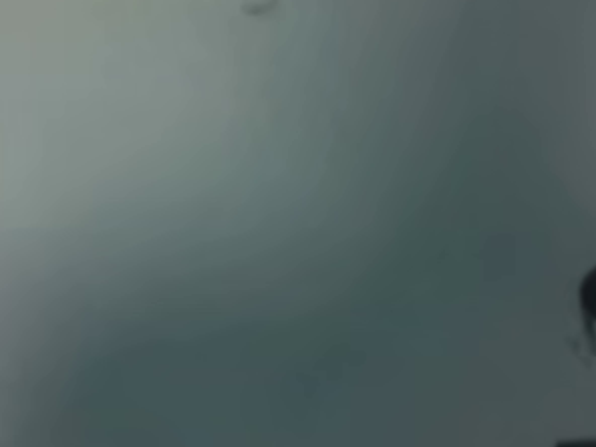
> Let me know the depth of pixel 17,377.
Approximately 16.9 cm.
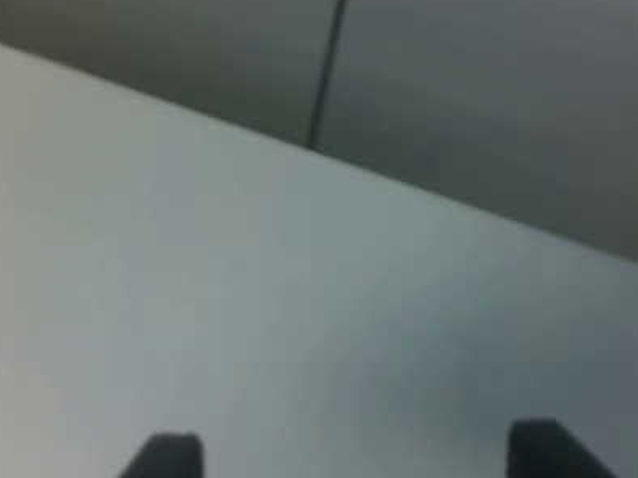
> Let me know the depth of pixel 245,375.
Approximately 29.2 cm.
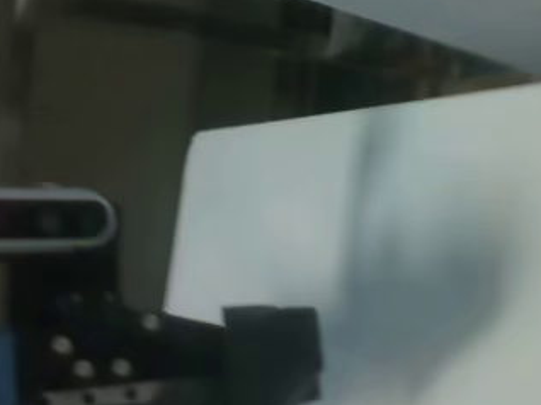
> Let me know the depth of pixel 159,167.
Approximately 179.6 cm.
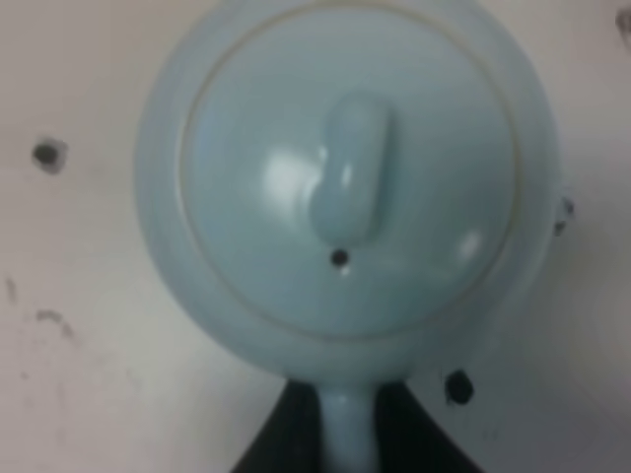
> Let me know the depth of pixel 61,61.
Approximately 21.0 cm.
